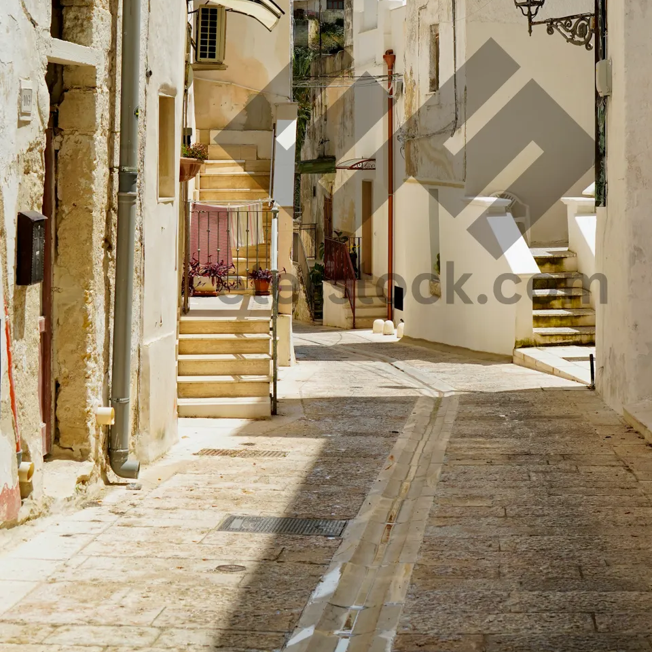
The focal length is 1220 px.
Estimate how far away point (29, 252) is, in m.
5.988
